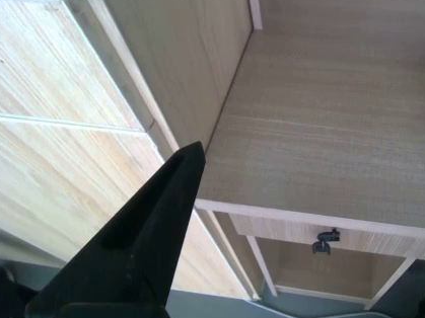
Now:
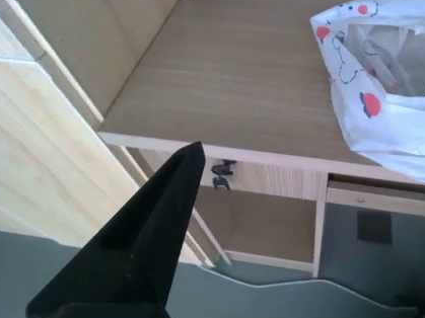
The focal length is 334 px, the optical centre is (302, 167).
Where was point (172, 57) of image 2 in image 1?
[260, 101]
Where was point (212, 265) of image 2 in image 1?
[258, 298]
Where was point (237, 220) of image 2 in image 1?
[285, 251]
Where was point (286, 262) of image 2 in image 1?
[338, 296]
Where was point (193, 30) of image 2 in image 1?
[276, 68]
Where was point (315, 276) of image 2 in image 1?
[367, 309]
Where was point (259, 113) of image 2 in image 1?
[373, 174]
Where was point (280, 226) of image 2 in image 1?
[331, 257]
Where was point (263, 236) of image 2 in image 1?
[313, 269]
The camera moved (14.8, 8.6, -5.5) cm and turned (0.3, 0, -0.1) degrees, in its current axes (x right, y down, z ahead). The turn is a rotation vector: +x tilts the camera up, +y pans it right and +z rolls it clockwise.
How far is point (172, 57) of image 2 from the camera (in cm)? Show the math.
Match in image 1: (260, 101)
Lens distortion: small
Without the rotation = (260, 101) rotated by (-0.3, 0, 0.1) degrees = (260, 103)
Parallax in x = 260 − 172 = 88 px
Pixels from centre = 260 − 302 = -42 px
Depth = (focal length × move right − pixels from centre × move ahead) ÷ parallax = (334 × 14.8 − (-42) × (-5.5)) ÷ 88 = (4943.2 − 231) ÷ 88 = 4712.2 ÷ 88 = 53.5 cm
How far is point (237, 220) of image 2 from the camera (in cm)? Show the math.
Match in image 1: (285, 251)
Lens distortion: small
Without the rotation = (285, 251) rotated by (-0.3, 0, 0.1) degrees = (285, 253)
Parallax in x = 285 − 237 = 48 px
Pixels from centre = 285 − 302 = -17 px
Depth = (focal length × move right − pixels from centre × move ahead) ÷ parallax = (334 × 14.8 − (-17) × (-5.5)) ÷ 48 = (4943.2 − 93.5) ÷ 48 = 4849.7 ÷ 48 = 101.0 cm
